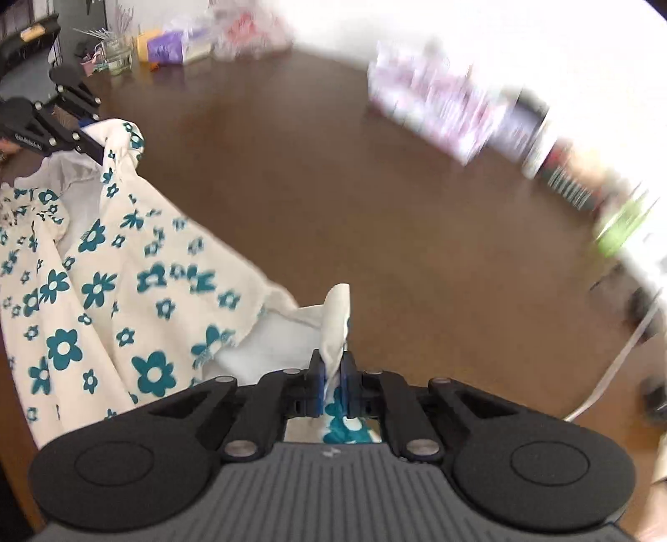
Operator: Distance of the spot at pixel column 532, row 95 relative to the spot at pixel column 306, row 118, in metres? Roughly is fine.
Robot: Approximately 0.39 metres.
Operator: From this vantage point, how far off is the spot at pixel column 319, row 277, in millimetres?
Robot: Roughly 242 millimetres from the viewpoint.
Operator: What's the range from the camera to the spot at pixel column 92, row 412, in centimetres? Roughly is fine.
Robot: About 15 centimetres.
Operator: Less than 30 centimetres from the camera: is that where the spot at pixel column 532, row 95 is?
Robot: No
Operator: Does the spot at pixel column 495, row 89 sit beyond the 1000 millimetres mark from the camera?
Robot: No
